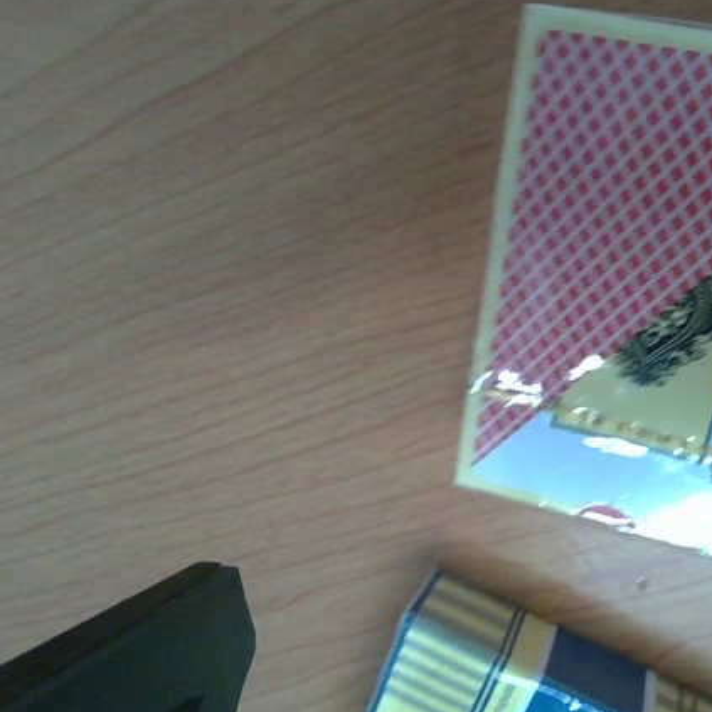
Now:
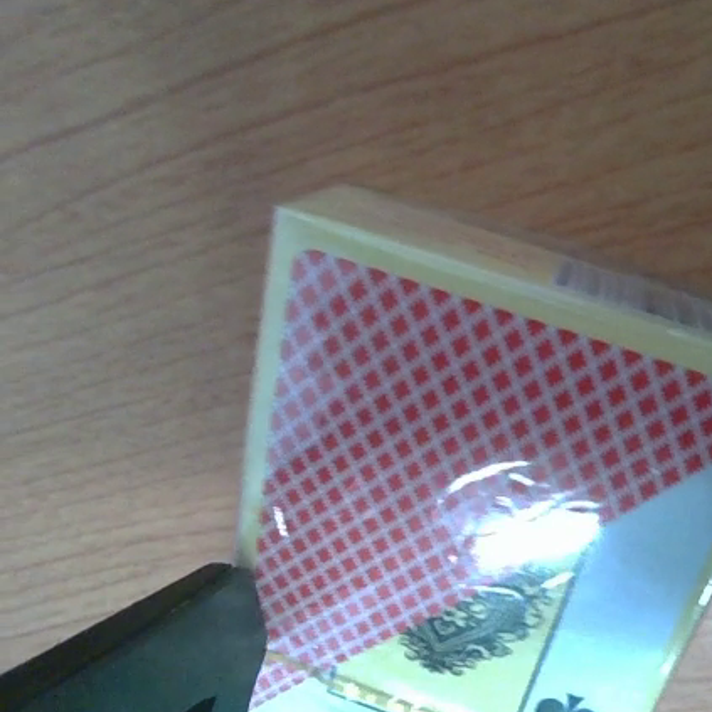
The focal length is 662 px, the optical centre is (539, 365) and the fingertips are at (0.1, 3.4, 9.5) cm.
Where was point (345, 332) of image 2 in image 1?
[574, 90]
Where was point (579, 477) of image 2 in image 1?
out of view
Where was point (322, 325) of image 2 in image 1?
[557, 88]
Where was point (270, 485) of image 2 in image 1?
[513, 233]
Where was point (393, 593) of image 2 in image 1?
[608, 314]
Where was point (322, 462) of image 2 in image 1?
[554, 203]
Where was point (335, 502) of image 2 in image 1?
[564, 237]
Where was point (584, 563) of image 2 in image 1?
out of view
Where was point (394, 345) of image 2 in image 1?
[611, 94]
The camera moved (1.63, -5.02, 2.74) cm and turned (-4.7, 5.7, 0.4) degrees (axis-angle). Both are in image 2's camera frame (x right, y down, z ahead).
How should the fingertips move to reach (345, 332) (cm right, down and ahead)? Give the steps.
In image 1: (574, 90)
Lens distortion: small
With the camera's turn undone = (574, 90) rotated by (4.7, -5.7, -0.4) degrees = (506, 24)
Disparity in y = 24 − 332 = -308 px
Pixels from centre = 24 − 365 = -341 px
Depth = (focal length × move down − pixels from centre × move ahead) ÷ disparity = (662 × (-5.02) − (-341) × 2.74) ÷ (-308) = (-3323.24 − (-934.34)) ÷ (-308) = -2388.9 ÷ (-308) = 7.8 cm
Right of the camera = (x − centre x) × depth ÷ focal length = (345 − 539) × 7.8 ÷ 662 = -2.3 cm
Down from the camera = (y − centre y) × depth ÷ focal length = (332 − 365) × 7.8 ÷ 662 = -0.4 cm
From the fingertips = (right, down, depth) − fingertips = (-2.3, -0.4, 7.8) − (0.1, 3.4, 9.5) = (-2.4, -3.8, -1.7) cm
Between the fingers? no
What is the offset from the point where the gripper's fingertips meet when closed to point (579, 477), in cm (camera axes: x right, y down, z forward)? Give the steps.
In image 1: out of view, so can't triangulate
Depth ≈ 7.8 cm
Right of the camera = (x − centre x) × depth ÷ focal length = (579 − 539) × 7.8 ÷ 662 = 0.5 cm
Down from the camera = (y − centre y) × depth ÷ focal length = (477 − 365) × 7.8 ÷ 662 = 1.3 cm
From the fingertips = (right, down, depth) − fingertips = (0.5, 1.3, 7.8) − (0.1, 3.4, 9.5) = (0.4, -2.1, -1.7) cm
Between the fingers? no
